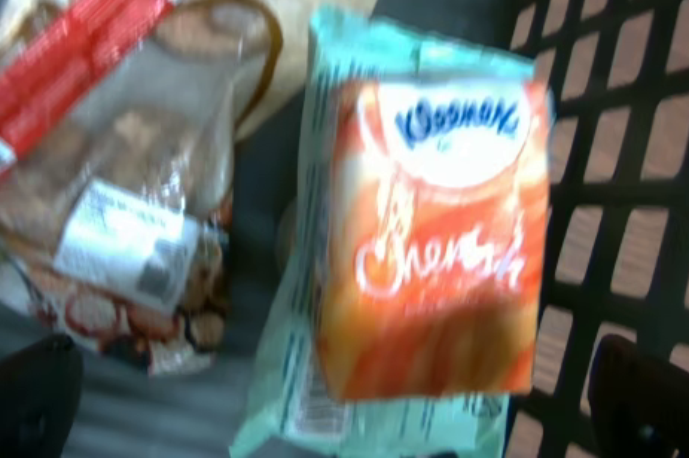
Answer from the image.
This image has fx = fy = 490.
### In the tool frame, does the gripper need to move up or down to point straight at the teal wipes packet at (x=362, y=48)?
Up.

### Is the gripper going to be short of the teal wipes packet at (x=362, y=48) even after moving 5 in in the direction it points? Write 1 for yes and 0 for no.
0

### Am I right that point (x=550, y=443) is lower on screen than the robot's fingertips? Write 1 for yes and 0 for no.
1.

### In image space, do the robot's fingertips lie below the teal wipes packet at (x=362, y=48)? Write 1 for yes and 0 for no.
1.

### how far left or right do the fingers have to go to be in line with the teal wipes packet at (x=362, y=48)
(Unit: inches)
0.4 in to the right.

